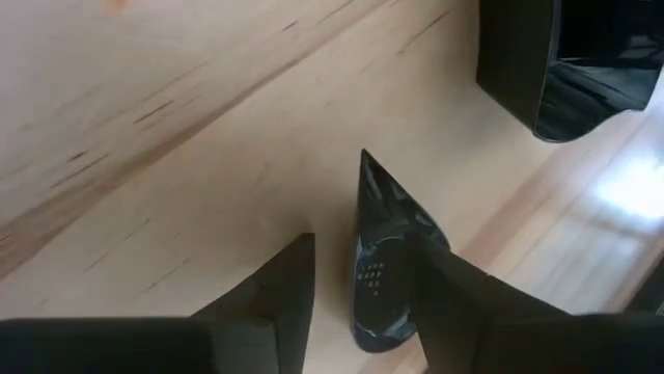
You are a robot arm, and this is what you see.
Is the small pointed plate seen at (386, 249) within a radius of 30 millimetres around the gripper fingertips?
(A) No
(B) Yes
(B)
